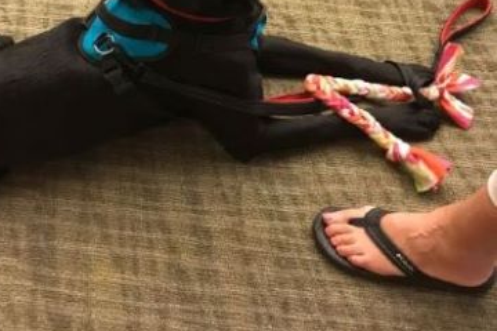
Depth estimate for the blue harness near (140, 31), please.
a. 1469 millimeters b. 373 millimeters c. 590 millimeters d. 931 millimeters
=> a
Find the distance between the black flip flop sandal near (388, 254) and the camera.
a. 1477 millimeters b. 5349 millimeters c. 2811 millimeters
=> a
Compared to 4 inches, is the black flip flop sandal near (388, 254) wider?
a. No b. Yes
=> a
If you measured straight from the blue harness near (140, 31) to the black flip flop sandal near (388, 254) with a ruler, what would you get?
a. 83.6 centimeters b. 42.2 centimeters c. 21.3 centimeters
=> b
